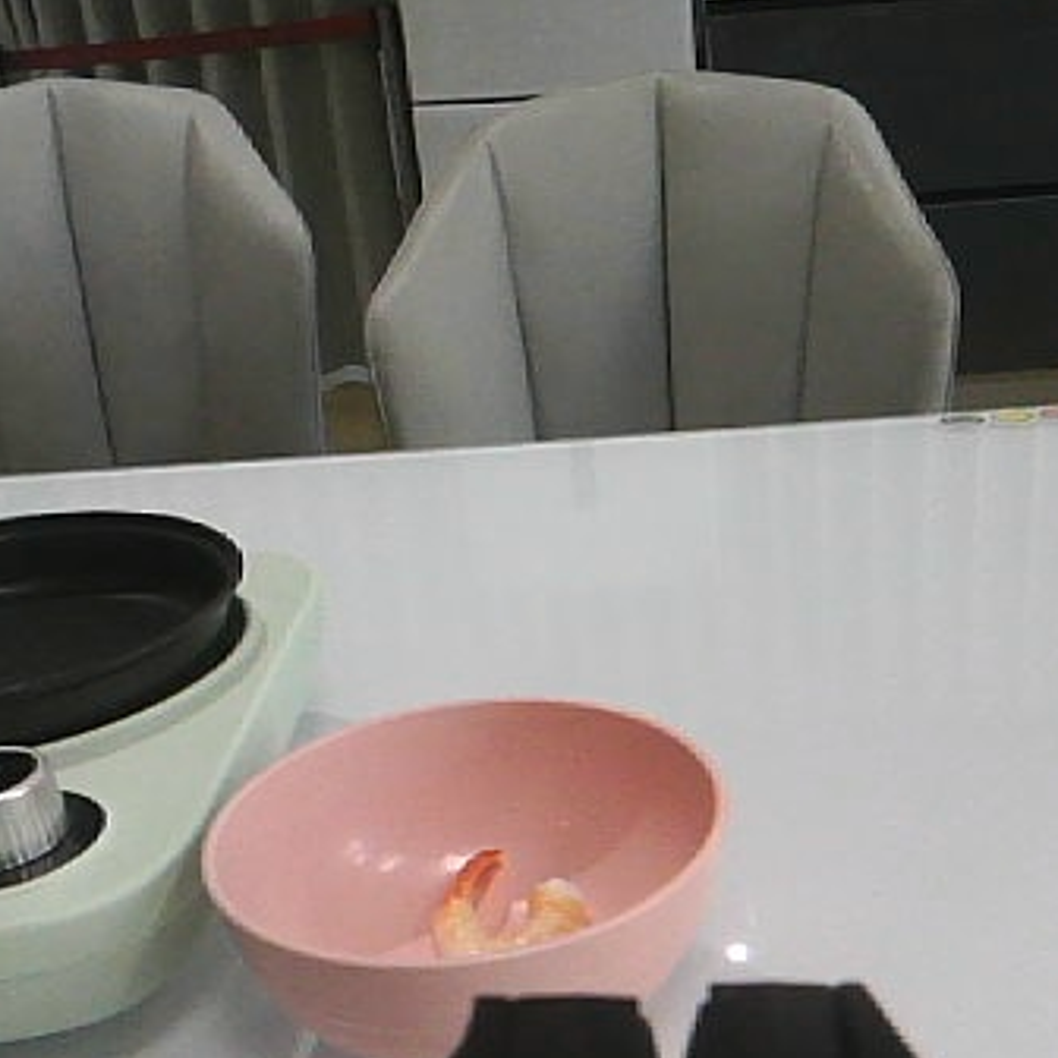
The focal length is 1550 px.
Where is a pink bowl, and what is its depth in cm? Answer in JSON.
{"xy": [335, 858], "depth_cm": 43.4}
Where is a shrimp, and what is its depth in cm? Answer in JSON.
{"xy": [451, 927], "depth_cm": 43.0}
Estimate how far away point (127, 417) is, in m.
1.756
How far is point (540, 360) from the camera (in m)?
1.319
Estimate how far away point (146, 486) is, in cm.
86.8
